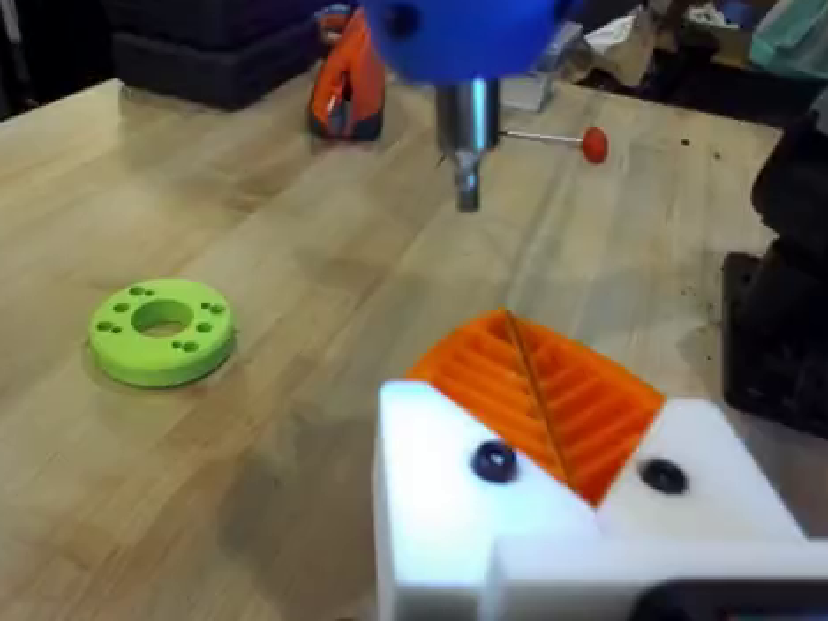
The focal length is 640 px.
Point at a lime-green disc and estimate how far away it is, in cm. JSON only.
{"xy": [150, 357], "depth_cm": 37.8}
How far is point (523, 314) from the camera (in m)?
0.47
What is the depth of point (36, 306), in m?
0.44
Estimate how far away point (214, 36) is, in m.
0.69
